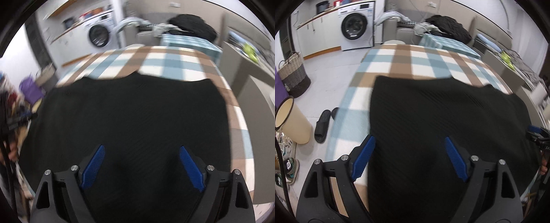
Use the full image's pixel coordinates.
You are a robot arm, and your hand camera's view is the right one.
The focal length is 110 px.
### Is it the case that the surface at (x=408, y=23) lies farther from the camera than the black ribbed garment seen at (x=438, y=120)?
Yes

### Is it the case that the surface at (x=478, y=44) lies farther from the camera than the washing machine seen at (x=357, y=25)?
Yes

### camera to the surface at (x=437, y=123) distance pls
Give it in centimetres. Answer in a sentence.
The surface at (x=437, y=123) appears at a camera distance of 18.7 cm.

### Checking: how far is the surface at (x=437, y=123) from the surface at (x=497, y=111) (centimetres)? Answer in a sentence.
The distance from the surface at (x=437, y=123) to the surface at (x=497, y=111) is 21.0 cm.

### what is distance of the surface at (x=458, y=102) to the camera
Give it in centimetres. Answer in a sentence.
From the viewpoint of this photo, the surface at (x=458, y=102) is 22.6 cm away.

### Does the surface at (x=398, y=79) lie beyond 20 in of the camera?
No

